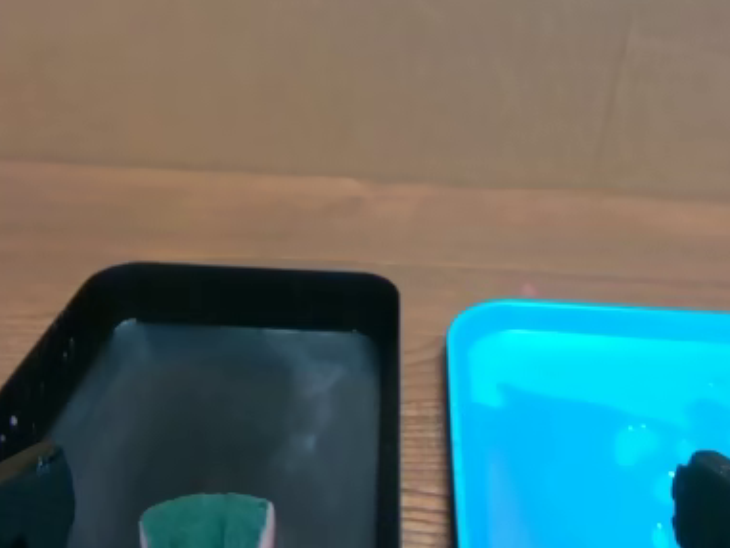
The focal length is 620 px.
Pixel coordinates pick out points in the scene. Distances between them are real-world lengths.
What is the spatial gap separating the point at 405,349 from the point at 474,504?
0.400ft

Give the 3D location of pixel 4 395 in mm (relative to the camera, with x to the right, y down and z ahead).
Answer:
(-165, 56, 288)

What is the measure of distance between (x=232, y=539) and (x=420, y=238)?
32.1 cm

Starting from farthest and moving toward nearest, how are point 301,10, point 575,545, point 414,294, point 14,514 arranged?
point 301,10 → point 414,294 → point 575,545 → point 14,514

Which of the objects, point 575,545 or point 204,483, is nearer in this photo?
point 575,545

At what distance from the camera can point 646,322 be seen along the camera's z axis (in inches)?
15.81

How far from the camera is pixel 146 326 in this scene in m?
0.397

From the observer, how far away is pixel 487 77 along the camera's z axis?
567 mm

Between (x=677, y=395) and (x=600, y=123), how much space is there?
1.022 ft

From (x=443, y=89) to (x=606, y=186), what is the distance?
0.623 ft

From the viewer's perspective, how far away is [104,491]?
0.954 feet

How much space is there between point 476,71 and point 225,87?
0.779 ft

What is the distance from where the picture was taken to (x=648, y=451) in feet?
1.047

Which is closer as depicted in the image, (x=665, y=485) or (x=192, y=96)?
(x=665, y=485)

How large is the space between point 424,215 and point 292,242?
12.4 centimetres

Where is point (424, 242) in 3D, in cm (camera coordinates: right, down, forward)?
(4.9, -2.6, 51.1)

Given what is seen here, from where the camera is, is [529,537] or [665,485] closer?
[529,537]

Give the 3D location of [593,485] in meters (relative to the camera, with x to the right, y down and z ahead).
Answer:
(0.110, 0.102, 0.301)

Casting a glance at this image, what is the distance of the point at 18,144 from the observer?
642 mm

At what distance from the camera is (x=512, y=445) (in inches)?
12.65

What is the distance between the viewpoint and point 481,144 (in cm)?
59.9

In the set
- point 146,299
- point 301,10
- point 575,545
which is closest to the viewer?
point 575,545

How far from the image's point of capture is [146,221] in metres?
0.530
